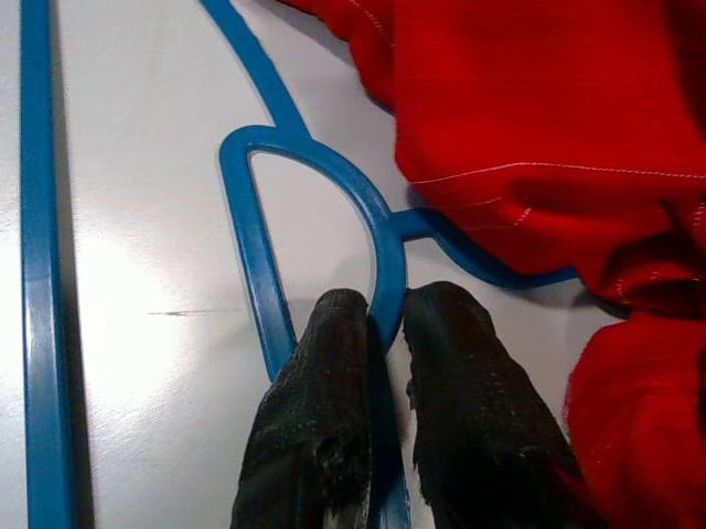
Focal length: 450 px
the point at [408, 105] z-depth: 103mm
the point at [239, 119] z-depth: 129mm
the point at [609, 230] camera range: 95mm
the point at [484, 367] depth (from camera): 67mm
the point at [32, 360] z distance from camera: 92mm
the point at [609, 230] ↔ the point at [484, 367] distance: 51mm
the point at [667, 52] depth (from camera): 89mm
